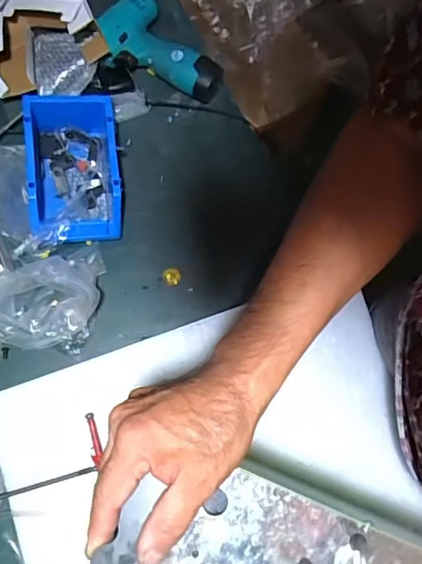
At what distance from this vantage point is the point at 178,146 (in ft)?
2.356

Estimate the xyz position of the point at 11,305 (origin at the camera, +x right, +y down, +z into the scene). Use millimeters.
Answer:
(-256, 30, 641)

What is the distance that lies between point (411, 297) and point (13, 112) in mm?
583

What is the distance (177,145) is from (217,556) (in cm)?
51.8

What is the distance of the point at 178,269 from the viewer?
0.700 m

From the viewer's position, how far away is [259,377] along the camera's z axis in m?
0.346

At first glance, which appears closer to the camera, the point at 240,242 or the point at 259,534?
the point at 259,534

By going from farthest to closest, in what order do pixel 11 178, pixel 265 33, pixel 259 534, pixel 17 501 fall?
pixel 265 33 → pixel 11 178 → pixel 17 501 → pixel 259 534

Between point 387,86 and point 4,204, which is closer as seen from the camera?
point 387,86

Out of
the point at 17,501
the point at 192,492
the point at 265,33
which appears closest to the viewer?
the point at 192,492

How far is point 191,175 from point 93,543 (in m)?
0.510

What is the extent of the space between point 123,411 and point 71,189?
428 millimetres

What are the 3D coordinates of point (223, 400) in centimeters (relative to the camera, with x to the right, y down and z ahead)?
(0.7, 7.7, 33.8)

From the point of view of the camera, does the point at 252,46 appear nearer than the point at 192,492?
No

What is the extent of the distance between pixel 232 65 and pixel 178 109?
71.0 cm

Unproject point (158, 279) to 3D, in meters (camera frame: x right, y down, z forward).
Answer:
(-0.071, -0.003, 0.687)

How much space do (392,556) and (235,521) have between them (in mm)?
120

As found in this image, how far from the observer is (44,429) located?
63.1 cm

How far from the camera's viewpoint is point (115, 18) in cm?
71.4

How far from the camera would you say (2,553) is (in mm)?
603

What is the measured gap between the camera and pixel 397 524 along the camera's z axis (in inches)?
23.40

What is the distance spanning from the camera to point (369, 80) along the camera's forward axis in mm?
1191

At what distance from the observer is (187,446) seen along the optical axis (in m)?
0.324
